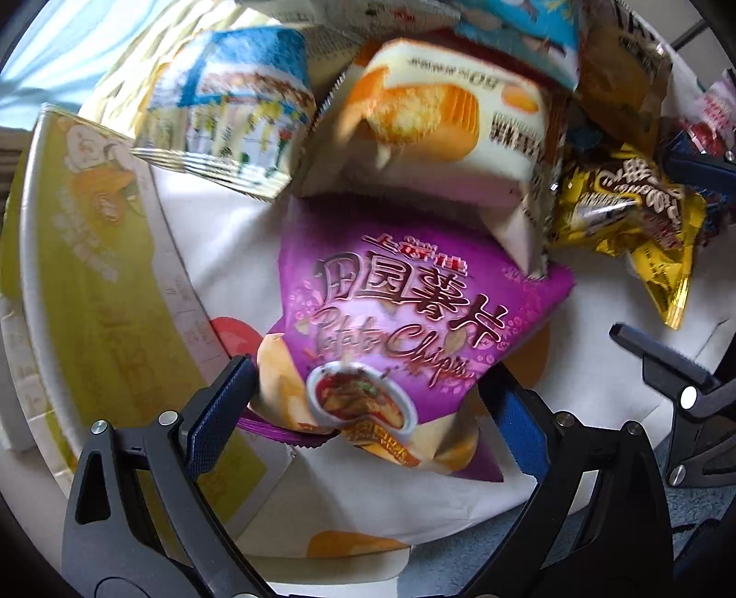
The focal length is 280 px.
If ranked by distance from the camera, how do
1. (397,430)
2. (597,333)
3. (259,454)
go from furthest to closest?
(259,454), (597,333), (397,430)

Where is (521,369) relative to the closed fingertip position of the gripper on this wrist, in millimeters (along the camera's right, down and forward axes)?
(89, 17, 12)

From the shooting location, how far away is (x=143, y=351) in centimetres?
12.6

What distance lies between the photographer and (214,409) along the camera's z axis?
0.075 metres

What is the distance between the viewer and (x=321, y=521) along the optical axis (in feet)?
0.561

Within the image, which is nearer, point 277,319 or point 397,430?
point 397,430

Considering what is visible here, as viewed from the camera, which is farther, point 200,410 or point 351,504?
point 351,504

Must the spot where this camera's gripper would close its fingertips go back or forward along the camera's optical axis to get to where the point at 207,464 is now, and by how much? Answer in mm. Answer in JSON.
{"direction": "back", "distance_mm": 66}

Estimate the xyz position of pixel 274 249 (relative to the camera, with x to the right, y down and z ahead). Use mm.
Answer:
(-58, -19, 167)

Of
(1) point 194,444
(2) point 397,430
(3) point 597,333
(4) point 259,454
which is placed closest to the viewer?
(1) point 194,444

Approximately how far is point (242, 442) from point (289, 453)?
0.137ft

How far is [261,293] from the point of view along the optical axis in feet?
0.560

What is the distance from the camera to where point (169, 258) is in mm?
185

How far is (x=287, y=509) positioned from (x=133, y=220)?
10.80 inches

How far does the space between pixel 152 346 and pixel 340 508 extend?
180 mm

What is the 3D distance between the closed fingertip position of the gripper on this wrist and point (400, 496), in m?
0.125

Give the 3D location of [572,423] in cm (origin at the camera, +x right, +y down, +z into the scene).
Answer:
(6.2, 4.4, 6.2)

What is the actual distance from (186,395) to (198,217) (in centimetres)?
12.5

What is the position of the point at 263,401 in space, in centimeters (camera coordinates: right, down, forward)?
(-4.3, 4.9, 10.2)

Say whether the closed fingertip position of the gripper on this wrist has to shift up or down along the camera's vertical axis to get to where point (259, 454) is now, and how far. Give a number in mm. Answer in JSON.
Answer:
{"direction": "down", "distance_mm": 84}

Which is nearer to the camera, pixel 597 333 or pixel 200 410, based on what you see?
pixel 200 410

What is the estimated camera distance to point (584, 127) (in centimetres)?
9.5

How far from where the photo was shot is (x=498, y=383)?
94mm

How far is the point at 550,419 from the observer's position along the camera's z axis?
0.218ft

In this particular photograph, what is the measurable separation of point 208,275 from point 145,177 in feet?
0.440

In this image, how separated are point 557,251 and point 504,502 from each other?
0.589ft

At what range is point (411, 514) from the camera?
0.512 feet
